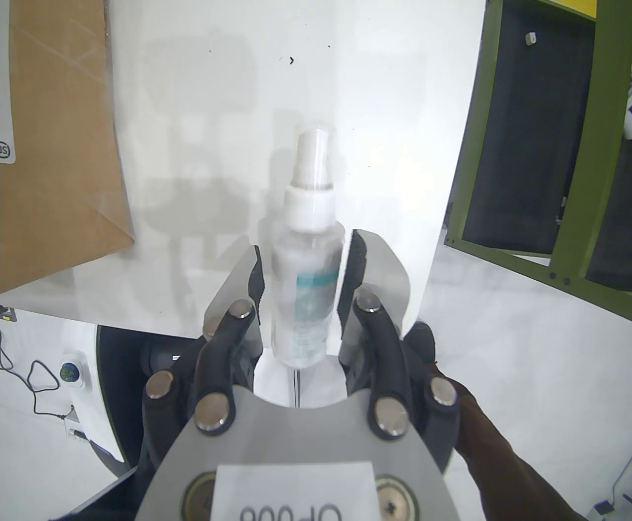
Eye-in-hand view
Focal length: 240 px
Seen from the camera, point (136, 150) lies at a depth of one hundred sixty millimetres.
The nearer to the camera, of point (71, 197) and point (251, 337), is point (251, 337).
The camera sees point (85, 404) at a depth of five hundred forty-eight millimetres.
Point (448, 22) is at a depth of one hundred thirty-three millimetres.
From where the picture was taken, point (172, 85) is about one hundred forty-nine millimetres away.
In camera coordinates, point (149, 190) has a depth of one hundred sixty-seven millimetres.
